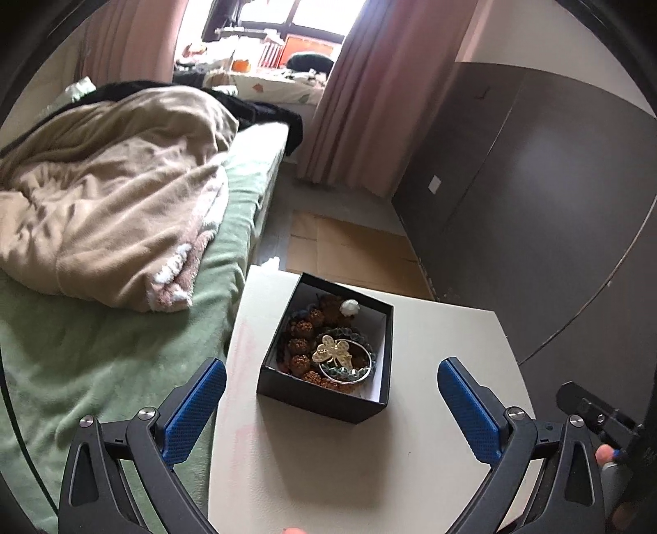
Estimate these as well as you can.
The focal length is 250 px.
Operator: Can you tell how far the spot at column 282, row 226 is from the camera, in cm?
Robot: 116.6 centimetres
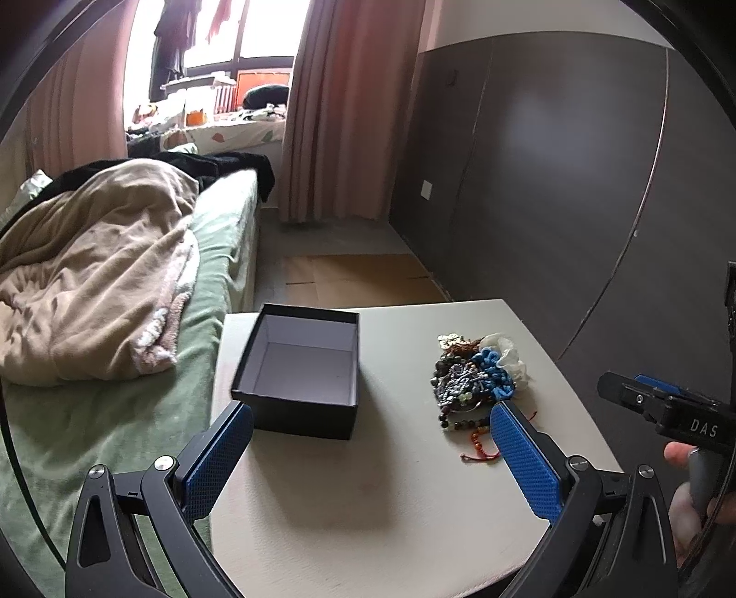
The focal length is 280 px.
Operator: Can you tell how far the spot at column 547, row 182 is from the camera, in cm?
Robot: 63.8 centimetres
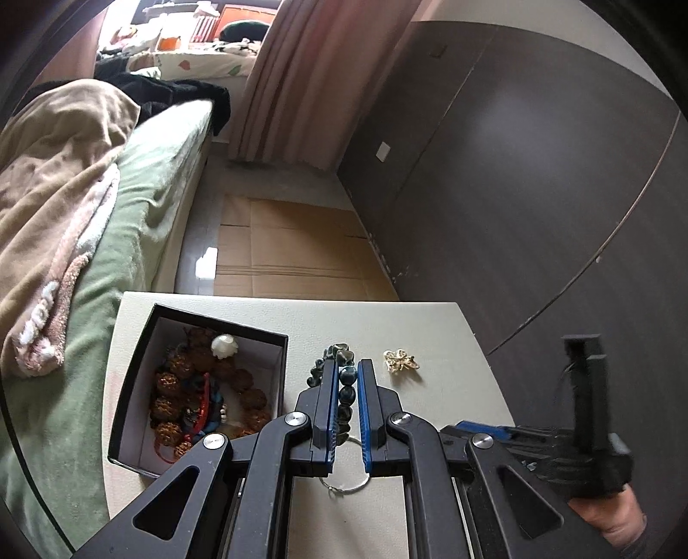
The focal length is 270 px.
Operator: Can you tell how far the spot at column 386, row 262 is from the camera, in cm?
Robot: 113.3 centimetres
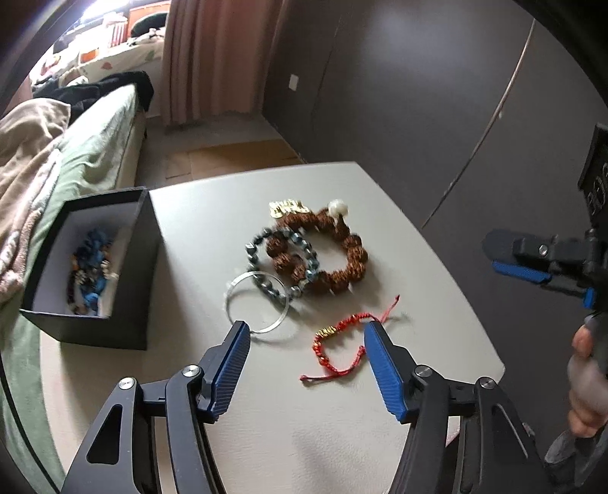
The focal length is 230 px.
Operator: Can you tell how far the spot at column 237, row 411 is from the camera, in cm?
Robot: 13.0 centimetres
